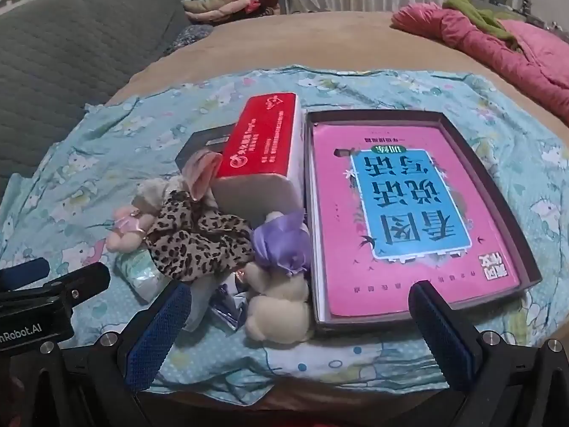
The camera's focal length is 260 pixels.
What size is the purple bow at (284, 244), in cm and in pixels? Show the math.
Real size ~ 4.5 cm
Opposite edges: (254, 251), (310, 239)
Size in the image = sqrt((310 - 254)**2 + (251 - 239)**2) = 57 px
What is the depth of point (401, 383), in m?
0.18
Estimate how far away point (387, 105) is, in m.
0.45
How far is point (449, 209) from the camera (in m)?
0.27
